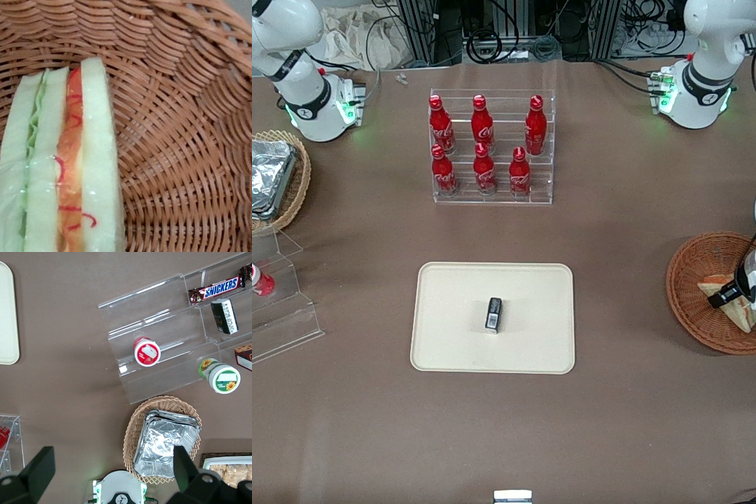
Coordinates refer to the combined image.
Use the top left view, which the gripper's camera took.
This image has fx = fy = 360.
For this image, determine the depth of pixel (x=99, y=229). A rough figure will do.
13 cm
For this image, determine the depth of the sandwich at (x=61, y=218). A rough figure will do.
13 cm
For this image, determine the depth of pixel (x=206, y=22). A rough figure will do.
16 cm
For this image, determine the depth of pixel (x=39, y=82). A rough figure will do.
18 cm
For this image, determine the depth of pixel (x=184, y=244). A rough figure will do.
22 cm
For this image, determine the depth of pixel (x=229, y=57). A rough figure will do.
16 cm
